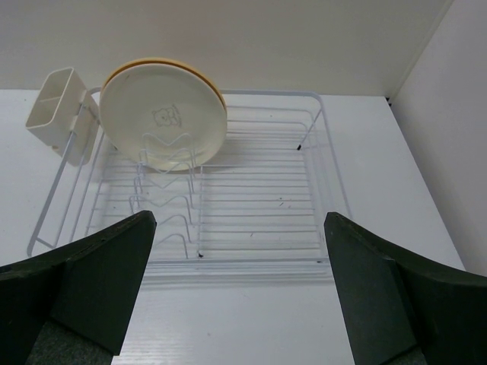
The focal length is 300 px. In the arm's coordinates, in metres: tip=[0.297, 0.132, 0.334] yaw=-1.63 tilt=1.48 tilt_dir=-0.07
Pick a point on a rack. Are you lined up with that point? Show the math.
Rack: pixel (246, 212)
Spot straight below the gripper: (239, 325)
Offset right in the image ≈ 0.007 m
Offset up in the image ≈ 0.179 m
Image right, in the arm's axes = (cos(yaw), sin(yaw)) = (cos(-1.63), sin(-1.63)) = (-0.059, -0.998)
Image up, in the arm's axes = (-sin(yaw), cos(yaw)) = (0.998, -0.059)
Move = offset right × image right + offset up × image up = 0.007 × (-0.059, -0.998) + 0.179 × (0.998, -0.059) = (0.178, -0.018) m
Goal = tip + move = (0.297, 0.132) + (0.178, -0.018) = (0.475, 0.114) m
Length of the move = √(0.178² + (-0.018)²) = 0.179 m
Lined up (within 0.02 m)? 0.179 ≥ 0.02, so no
